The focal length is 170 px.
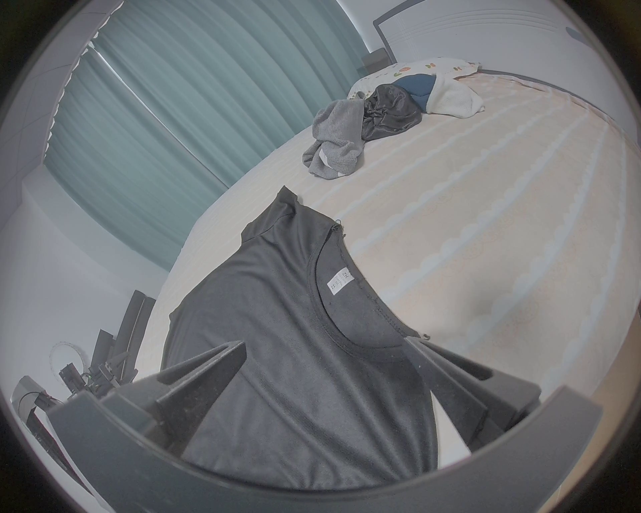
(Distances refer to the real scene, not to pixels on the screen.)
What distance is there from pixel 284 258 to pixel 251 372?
0.17 metres

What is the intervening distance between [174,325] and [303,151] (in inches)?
28.96

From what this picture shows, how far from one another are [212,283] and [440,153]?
54.1 cm

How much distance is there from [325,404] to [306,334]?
0.247 ft

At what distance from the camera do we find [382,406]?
10.8 cm

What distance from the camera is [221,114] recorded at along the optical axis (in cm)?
99.0

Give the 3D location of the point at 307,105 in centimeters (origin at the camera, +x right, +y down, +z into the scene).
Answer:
(-10.0, -120.0, 109.4)

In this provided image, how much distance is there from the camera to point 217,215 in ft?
2.71

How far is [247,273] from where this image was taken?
31.3 centimetres

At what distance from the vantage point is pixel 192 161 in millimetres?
1171

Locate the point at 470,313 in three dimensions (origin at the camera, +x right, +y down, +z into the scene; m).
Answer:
(0.127, 0.047, 0.113)

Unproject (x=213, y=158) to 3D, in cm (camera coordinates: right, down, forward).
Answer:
(-91.5, -84.9, 121.4)

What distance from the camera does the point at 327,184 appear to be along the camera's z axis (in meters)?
0.35

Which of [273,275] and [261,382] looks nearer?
[261,382]

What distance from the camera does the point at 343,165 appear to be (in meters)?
0.31

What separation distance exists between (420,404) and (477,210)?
203 millimetres

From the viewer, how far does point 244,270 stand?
32.6cm

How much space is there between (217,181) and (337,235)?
1621mm

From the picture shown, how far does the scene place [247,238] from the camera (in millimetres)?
372

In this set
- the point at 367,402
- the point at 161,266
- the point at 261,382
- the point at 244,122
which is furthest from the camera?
the point at 161,266

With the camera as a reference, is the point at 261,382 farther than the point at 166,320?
No

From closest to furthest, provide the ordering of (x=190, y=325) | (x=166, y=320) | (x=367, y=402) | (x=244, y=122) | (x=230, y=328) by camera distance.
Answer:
1. (x=367, y=402)
2. (x=230, y=328)
3. (x=190, y=325)
4. (x=166, y=320)
5. (x=244, y=122)
